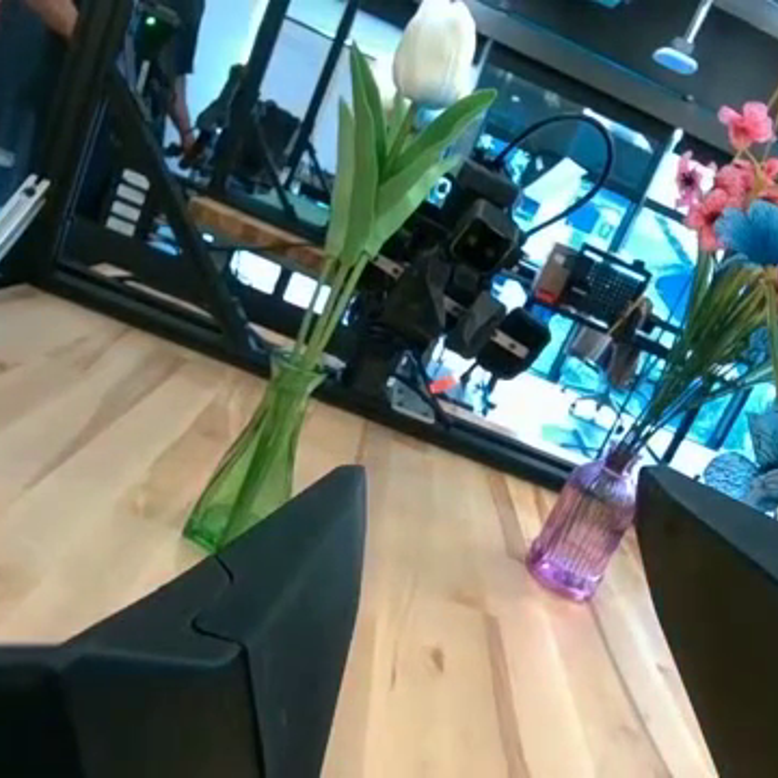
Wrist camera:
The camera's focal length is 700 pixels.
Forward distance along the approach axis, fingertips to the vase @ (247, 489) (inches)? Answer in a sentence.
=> The axial distance from the jaws to the vase @ (247, 489) is 11 inches.
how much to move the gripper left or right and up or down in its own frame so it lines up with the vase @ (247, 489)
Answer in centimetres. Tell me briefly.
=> Shift 14 centimetres left and 16 centimetres down.
